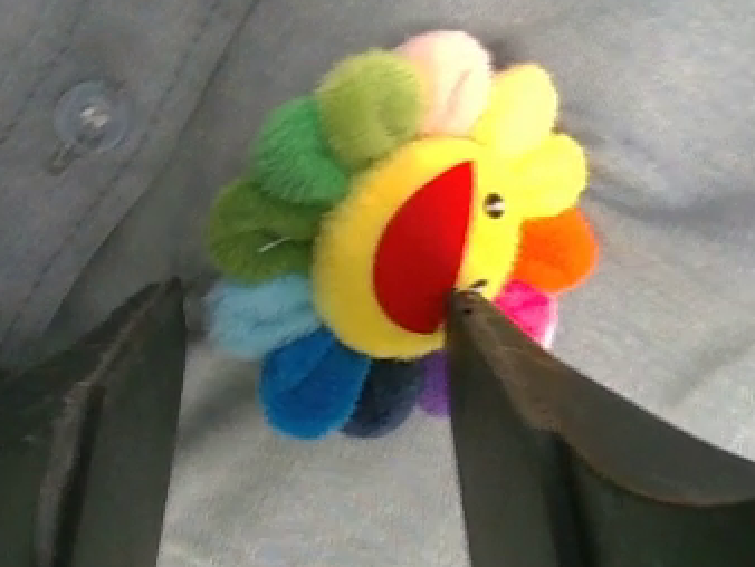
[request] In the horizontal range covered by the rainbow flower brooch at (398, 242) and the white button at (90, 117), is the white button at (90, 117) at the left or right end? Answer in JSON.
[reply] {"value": "left"}
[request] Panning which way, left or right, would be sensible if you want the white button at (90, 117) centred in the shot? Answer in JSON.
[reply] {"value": "left"}
